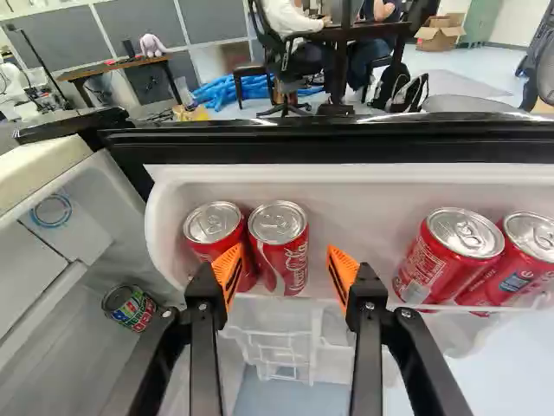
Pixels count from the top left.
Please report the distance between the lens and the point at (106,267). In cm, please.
Approx. 38.4 cm

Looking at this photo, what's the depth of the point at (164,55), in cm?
Approx. 216.0 cm

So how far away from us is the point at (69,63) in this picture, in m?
Approx. 2.099 m

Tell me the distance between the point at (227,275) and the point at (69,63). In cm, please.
Approx. 340.3 cm

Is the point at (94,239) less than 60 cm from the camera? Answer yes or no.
Yes

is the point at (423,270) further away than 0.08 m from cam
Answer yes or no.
Yes

